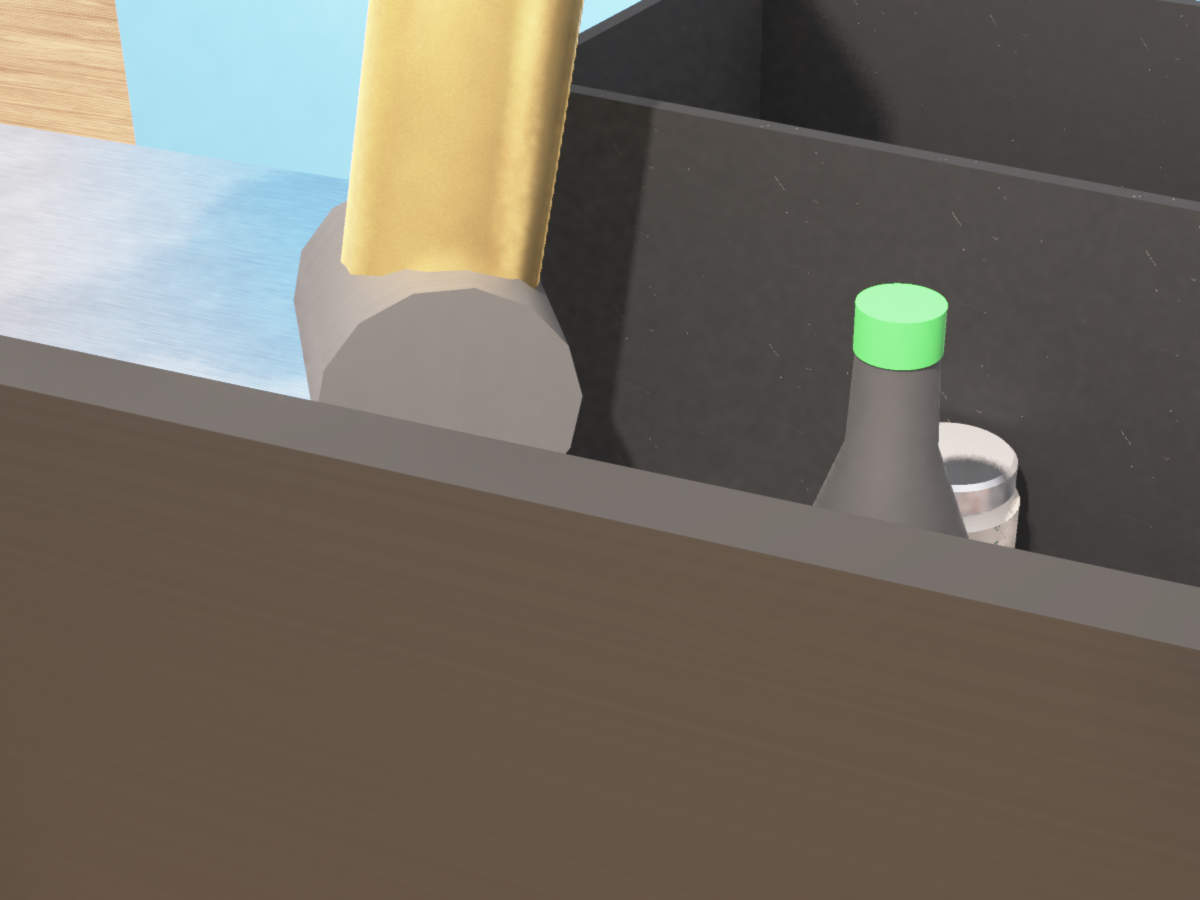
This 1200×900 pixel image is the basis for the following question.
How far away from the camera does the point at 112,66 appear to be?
11.806ft

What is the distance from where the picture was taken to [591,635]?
39.5 centimetres

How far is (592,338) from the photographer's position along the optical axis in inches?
35.47

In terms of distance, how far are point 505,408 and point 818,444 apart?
0.175 meters

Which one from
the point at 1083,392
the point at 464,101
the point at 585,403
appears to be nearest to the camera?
the point at 464,101

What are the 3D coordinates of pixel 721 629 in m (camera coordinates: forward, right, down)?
(0.380, 0.024, 0.036)

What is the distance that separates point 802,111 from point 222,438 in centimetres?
71.9

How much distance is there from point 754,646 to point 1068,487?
0.456 m

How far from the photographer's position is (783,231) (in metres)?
0.820

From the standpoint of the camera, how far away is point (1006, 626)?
352mm

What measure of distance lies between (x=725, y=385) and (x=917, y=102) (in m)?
0.257

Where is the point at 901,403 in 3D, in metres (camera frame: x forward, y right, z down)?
(0.633, 0.100, -0.015)

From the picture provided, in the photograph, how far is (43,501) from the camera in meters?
0.445

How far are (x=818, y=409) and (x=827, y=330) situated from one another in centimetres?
4.0

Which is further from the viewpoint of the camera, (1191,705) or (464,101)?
(464,101)

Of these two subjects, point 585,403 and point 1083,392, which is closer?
point 1083,392

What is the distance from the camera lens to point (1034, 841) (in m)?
0.373

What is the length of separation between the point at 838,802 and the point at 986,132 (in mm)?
699

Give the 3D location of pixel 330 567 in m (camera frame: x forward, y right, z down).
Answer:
(0.417, -0.059, 0.026)

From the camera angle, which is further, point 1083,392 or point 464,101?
point 1083,392

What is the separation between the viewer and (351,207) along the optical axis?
75.3cm

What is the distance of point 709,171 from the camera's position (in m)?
0.826

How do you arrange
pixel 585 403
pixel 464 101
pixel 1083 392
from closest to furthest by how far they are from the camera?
pixel 464 101 < pixel 1083 392 < pixel 585 403
